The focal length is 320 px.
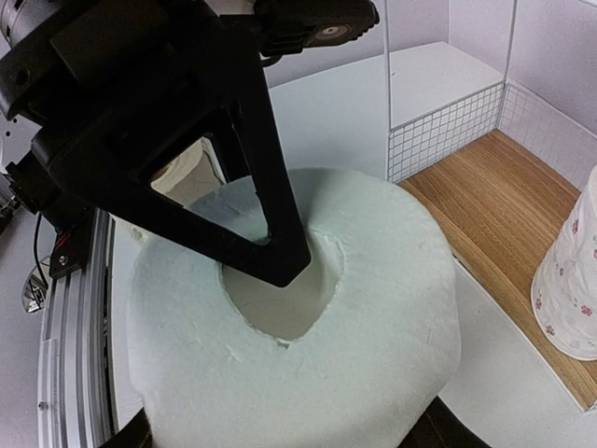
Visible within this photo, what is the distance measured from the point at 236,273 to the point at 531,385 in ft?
0.824

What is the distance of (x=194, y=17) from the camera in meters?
0.073

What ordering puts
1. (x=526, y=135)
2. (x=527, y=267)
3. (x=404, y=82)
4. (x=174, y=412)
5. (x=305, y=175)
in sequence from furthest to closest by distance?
(x=404, y=82) → (x=526, y=135) → (x=527, y=267) → (x=305, y=175) → (x=174, y=412)

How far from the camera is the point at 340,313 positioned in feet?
0.255

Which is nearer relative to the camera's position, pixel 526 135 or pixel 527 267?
pixel 527 267

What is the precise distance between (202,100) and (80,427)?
332mm

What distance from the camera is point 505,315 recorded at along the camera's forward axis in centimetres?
22.6

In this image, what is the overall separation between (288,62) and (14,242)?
62.4 cm

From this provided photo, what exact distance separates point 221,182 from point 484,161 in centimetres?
29.6

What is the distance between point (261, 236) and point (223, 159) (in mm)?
50

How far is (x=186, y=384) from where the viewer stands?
6.6 cm

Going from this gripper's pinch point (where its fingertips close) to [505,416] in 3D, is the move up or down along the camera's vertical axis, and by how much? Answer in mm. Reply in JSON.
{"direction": "down", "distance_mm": 95}

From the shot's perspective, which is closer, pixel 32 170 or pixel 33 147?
pixel 33 147

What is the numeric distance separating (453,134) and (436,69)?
0.267 m

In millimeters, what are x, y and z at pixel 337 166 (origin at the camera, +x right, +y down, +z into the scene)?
(55, -71, 385)

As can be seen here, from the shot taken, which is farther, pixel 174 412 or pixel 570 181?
pixel 570 181

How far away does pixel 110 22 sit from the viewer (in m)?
0.056

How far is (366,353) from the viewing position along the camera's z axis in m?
0.067

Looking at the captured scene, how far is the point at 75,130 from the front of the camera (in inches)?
2.41

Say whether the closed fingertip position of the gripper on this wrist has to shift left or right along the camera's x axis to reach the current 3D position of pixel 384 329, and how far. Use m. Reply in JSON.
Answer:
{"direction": "right", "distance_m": 0.023}

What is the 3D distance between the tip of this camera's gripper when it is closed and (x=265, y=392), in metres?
0.034

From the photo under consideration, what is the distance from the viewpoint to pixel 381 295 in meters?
0.080

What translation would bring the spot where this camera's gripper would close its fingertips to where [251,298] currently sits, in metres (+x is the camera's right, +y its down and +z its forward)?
(-0.013, -0.028, 0.010)

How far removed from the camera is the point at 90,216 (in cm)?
41.1

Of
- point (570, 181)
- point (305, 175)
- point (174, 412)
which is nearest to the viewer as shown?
point (174, 412)

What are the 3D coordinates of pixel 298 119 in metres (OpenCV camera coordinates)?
(0.009, -0.161, 0.471)

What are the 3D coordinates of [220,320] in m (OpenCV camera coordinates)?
(-0.018, 0.025, 0.079)
